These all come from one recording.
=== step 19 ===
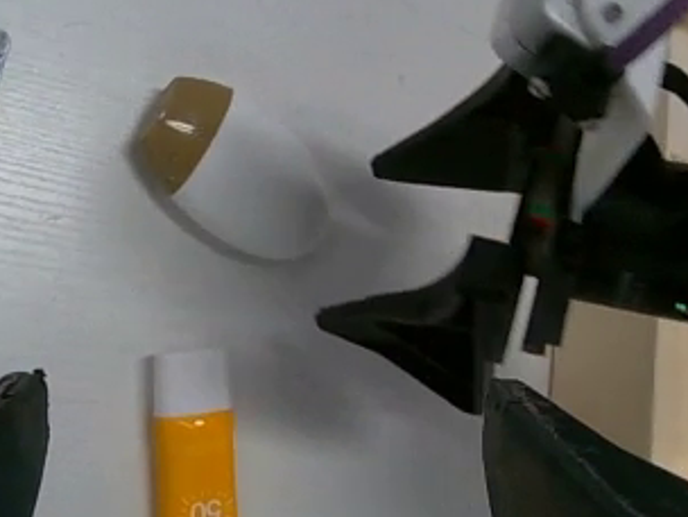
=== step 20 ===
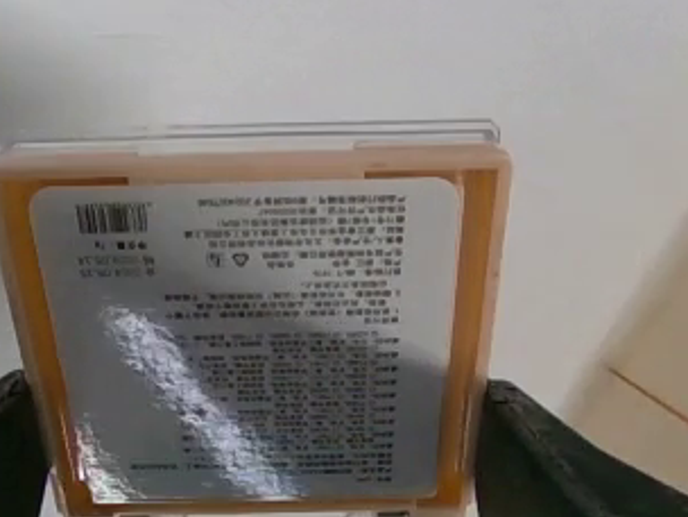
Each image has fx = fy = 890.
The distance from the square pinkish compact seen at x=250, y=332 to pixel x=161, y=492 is 3.5 cm.
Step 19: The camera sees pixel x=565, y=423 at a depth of 12.1 cm.
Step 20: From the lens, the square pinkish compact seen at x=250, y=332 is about 13.1 cm away.
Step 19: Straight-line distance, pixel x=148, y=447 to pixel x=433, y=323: 14.3 cm.
